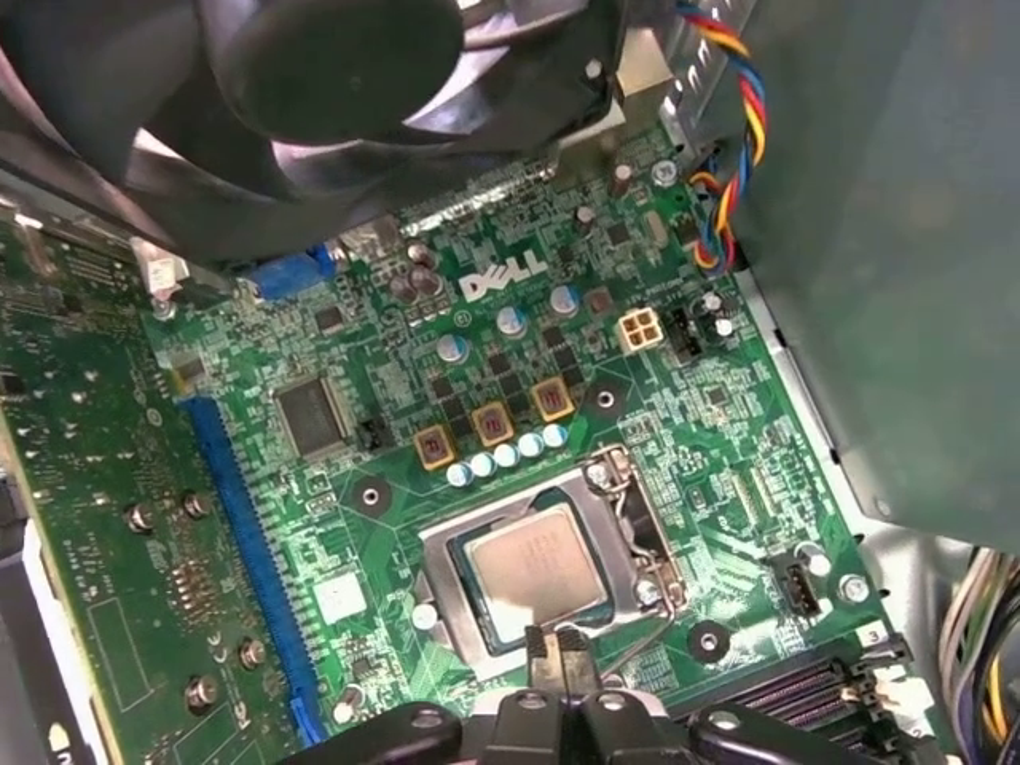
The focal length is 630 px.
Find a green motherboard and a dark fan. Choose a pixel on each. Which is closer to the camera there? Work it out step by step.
Green motherboard: at (547, 333), depth ≈ 18.9 cm
Dark fan: at (303, 118), depth ≈ 9.8 cm
Comparison: 9.8 < 18.9
Answer: dark fan
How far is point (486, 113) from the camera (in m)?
0.13
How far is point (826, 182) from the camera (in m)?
0.14
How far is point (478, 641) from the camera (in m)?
0.18
